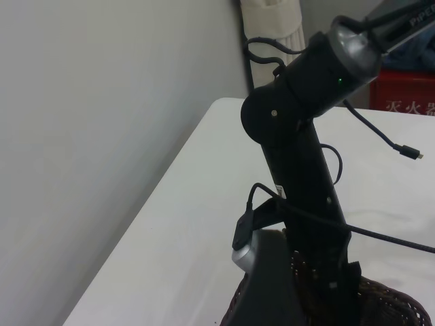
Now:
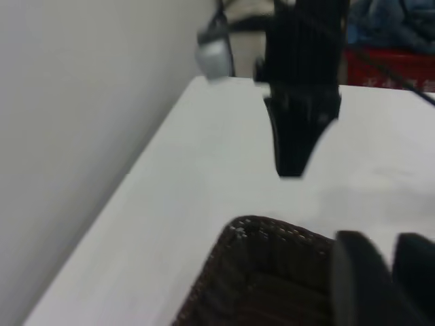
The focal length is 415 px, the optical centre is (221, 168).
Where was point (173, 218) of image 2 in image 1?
[195, 246]
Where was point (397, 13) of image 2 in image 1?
[421, 37]
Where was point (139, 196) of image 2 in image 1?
[160, 222]
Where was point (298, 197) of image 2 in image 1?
hidden
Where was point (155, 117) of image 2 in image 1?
[176, 140]
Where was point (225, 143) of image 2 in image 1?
[248, 169]
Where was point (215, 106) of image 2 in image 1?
[238, 130]
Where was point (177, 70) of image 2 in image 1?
[198, 94]
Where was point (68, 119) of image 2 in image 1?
[91, 144]
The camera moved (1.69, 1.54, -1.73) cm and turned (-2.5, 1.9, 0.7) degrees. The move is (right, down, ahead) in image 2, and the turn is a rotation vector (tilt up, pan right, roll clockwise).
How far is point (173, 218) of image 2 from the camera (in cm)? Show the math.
Match in image 1: (195, 246)
Lens distortion: small
With the camera's turn undone = (195, 246) rotated by (2.5, -1.9, -0.7) degrees = (182, 228)
Disparity in y = 228 - 218 = 10 px
Pixels from centre = 228 - 168 = 60 px
Depth = (focal length * move down - pixels from centre * move ahead) / disparity = (415 * 1.54 - 60 * (-1.73)) / 10 = (639.1 - (-103.8)) / 10 = 742.9 / 10 = 74.3 cm
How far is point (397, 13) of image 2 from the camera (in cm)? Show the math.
Match in image 1: (421, 37)
Lens distortion: small
With the camera's turn undone = (421, 37) rotated by (2.5, -1.9, -0.7) degrees = (405, 17)
Disparity in x = 405 - 397 = 8 px, too small to triangulate
Estimated depth ~ 122.6 cm
